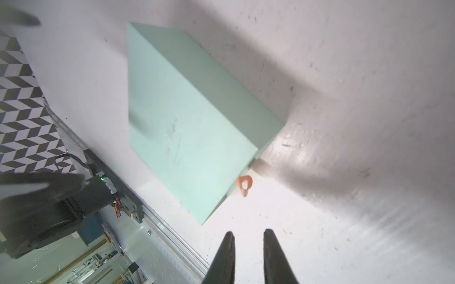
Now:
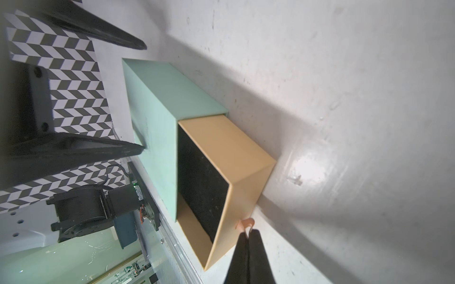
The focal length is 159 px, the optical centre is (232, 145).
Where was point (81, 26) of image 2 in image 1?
moved
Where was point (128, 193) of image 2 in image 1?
[98, 188]
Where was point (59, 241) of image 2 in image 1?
[14, 257]
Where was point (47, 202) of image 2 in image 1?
out of view
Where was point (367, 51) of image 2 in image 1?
out of view
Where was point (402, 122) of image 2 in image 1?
out of view
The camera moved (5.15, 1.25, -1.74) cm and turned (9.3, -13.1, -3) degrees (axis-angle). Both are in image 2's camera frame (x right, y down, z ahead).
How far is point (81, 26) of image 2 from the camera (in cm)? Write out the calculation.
Match in image 1: it moved, so can't triangulate
Estimated depth ≈ 11.0 cm
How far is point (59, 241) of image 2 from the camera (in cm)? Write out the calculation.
Match in image 1: (14, 257)
Lens distortion: small, but non-square pixels can throw off triangulation
Estimated depth ≈ 29.3 cm
